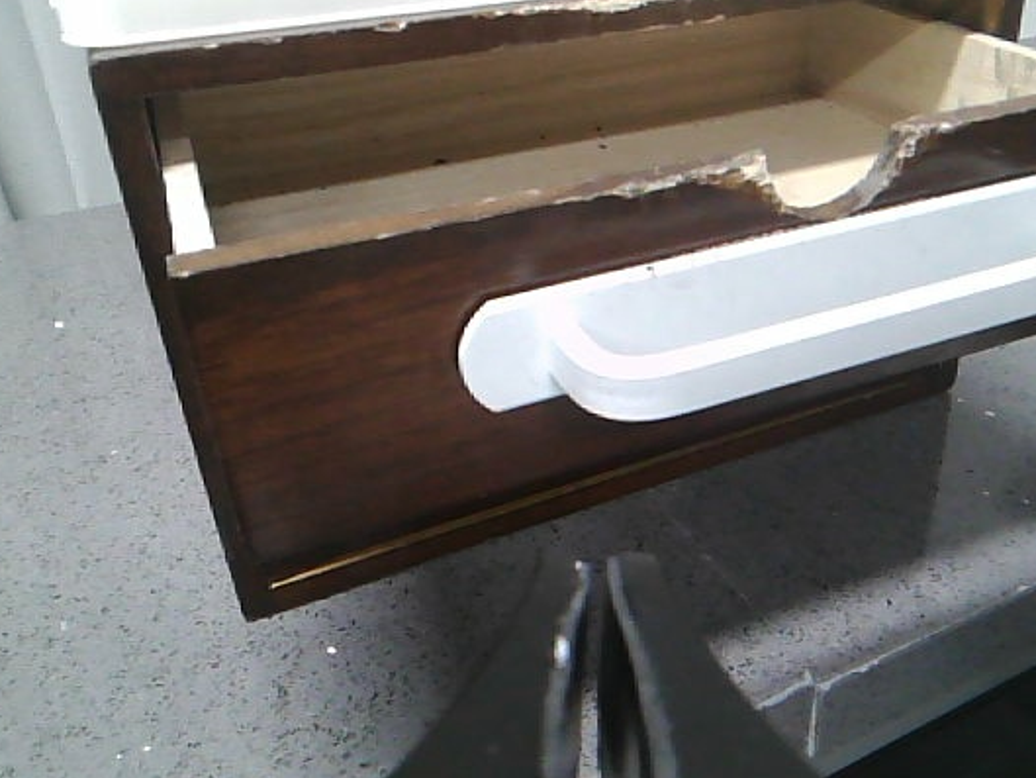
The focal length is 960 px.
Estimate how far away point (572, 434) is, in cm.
25.3
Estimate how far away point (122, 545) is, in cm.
41.8
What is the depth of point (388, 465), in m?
0.236
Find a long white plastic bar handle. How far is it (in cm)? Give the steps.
Pixel: (813, 302)
Edges: (784, 234), (817, 377)
Size in pixels = √((817 − 784)² + (377 − 234)²) = 147 px
True size ≈ 3.7 cm
Depth = focal length × true size ÷ size in pixels = 960 × 3.7 ÷ 147 = 24.2 cm
